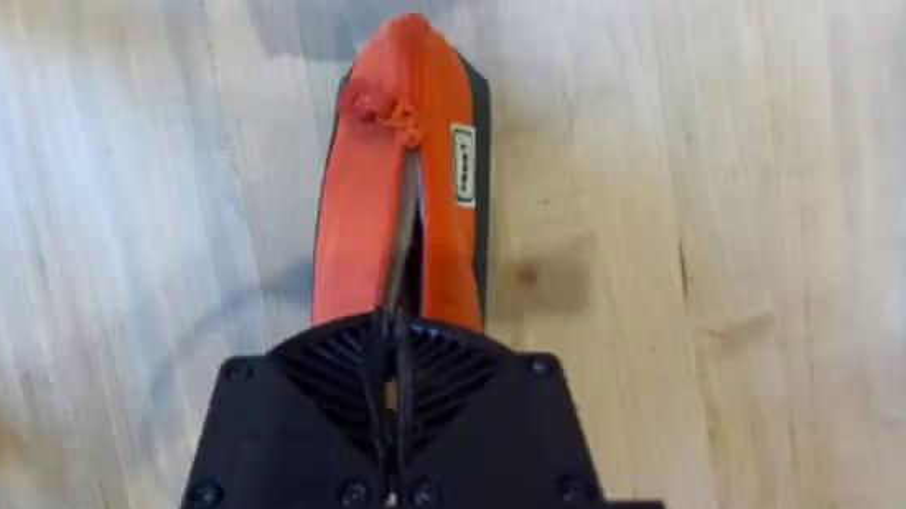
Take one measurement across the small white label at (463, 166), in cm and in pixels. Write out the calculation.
Real size: about 3.8 cm
Edges: (463, 126), (463, 206)
Size in the image = 206 - 126 = 80 px
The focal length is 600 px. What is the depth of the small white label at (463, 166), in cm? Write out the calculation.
Depth = focal length * real size / size in the image = 600 * 3.8 / 80 = 28.5 cm
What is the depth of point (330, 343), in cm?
16.5
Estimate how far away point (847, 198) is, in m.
0.330
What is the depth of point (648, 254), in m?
0.330
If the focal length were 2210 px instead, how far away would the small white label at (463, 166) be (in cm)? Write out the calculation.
Depth = focal length * real size / size in the image = 2210 * 3.8 / 80 = 105.0 cm
